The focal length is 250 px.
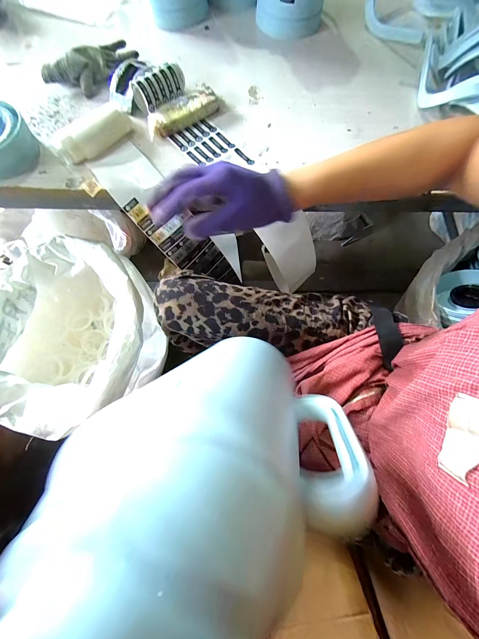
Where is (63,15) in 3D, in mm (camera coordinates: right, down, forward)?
(-440, -760, 614)

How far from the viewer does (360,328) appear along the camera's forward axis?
0.45m

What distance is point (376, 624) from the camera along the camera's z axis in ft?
1.66

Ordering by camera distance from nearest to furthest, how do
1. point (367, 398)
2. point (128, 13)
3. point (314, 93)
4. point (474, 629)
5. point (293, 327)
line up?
point (474, 629) → point (367, 398) → point (293, 327) → point (314, 93) → point (128, 13)

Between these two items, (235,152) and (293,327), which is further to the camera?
(235,152)

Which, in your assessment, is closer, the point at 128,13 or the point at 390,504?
the point at 390,504

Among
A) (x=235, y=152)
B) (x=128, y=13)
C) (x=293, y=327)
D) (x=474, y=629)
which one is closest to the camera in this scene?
(x=474, y=629)

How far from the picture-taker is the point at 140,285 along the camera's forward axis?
1.810ft

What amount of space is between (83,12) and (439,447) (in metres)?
1.10

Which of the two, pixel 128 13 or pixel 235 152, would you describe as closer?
pixel 235 152

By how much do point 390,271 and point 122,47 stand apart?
3.708 ft

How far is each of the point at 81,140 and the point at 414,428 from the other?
2.191 feet

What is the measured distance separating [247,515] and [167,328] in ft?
1.23

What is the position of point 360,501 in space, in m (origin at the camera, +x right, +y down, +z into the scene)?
(0.069, 0.103, 0.139)

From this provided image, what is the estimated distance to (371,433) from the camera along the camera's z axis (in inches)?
12.87

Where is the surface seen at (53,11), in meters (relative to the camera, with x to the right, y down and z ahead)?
(-0.468, -0.775, 0.617)

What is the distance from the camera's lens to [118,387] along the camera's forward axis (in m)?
0.45

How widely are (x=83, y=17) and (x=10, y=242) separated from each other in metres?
0.62

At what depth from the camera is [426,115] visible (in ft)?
1.66

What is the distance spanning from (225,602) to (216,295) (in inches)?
14.38

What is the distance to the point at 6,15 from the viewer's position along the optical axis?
0.61 meters

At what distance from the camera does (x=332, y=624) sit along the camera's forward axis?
1.605 ft

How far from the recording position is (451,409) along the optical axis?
0.19m
